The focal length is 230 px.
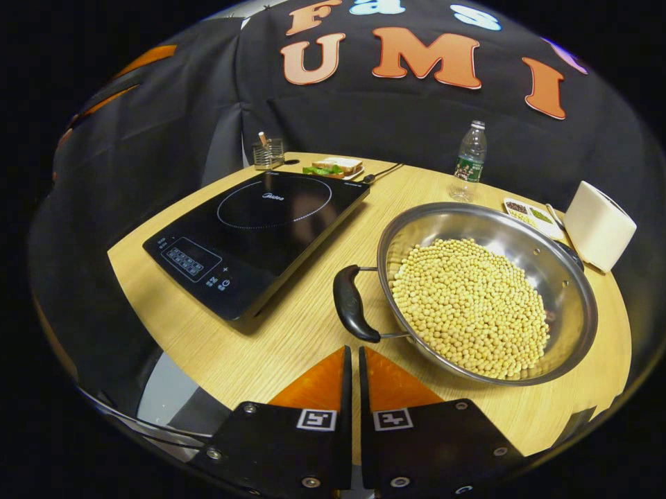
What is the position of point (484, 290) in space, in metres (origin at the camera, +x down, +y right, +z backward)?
(0.056, 0.183, -0.221)

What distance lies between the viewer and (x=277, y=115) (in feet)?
2.562

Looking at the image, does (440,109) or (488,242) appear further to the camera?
(440,109)

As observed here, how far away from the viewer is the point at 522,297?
196 mm

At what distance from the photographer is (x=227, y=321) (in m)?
0.173

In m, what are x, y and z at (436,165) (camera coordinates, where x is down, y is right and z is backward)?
(-0.333, 0.349, -0.655)

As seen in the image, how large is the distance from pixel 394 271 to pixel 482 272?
12.5 cm

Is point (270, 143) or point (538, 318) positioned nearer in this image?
point (538, 318)

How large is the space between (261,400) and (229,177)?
0.646m

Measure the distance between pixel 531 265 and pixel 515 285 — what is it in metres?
0.054

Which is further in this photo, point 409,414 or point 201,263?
point 201,263

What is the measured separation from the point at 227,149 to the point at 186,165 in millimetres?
206

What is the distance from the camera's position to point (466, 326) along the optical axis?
18.5cm

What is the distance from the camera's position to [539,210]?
38.6 centimetres

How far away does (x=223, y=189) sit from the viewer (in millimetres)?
510

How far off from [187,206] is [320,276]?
0.414m

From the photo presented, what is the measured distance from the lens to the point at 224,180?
568 mm

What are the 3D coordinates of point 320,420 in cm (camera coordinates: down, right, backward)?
(7.3, -0.7, -6.0)

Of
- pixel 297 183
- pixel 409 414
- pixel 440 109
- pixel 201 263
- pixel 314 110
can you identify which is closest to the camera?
pixel 409 414

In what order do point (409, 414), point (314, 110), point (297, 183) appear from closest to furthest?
point (409, 414)
point (297, 183)
point (314, 110)

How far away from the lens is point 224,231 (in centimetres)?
27.3

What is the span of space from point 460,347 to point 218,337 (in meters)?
0.247

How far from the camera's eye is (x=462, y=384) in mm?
146
